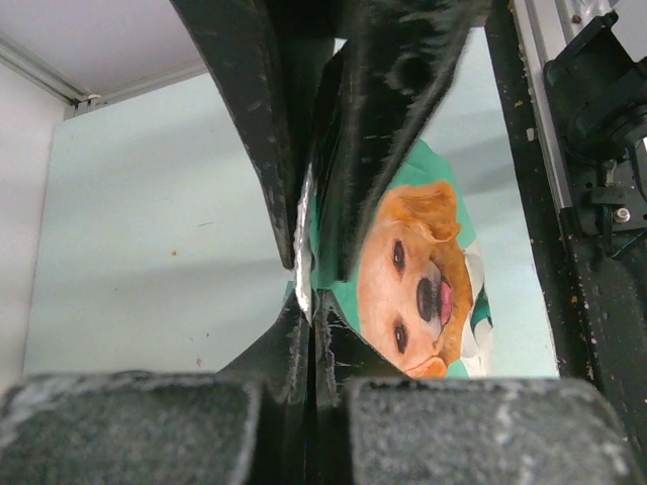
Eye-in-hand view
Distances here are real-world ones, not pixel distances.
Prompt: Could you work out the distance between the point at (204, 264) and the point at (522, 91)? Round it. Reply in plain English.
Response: My estimate is 44 cm.

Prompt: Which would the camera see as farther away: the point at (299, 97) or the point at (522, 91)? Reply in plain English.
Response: The point at (522, 91), by depth.

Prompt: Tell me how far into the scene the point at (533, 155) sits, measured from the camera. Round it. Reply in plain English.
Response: That's 48 cm.

